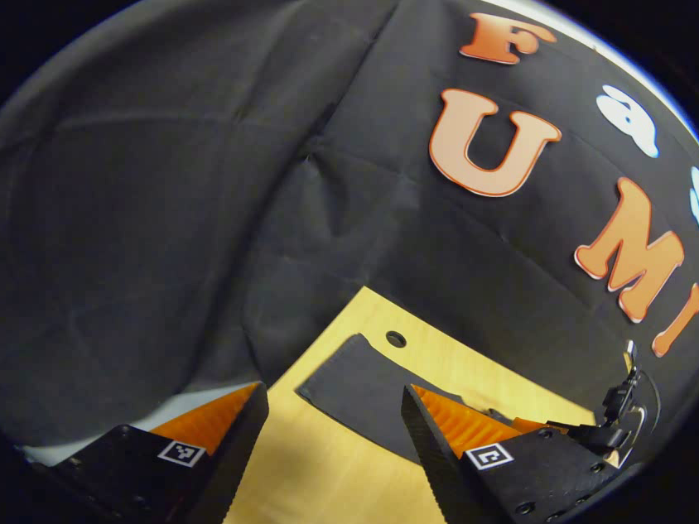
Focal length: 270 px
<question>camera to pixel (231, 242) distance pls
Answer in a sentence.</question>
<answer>In this image, the depth of pixel (231, 242) is roughly 59.5 centimeters.</answer>
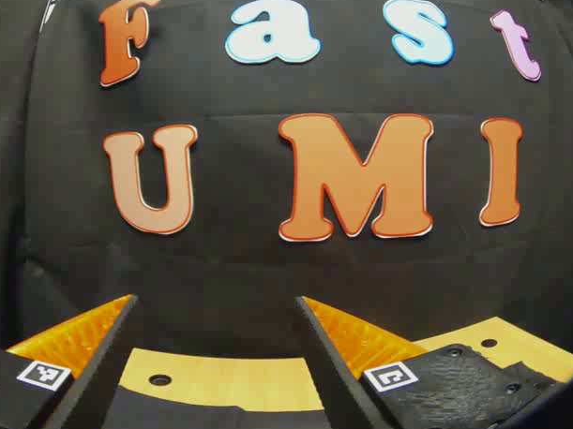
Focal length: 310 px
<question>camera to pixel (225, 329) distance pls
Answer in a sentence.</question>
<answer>In this image, the depth of pixel (225, 329) is roughly 77.0 centimeters.</answer>
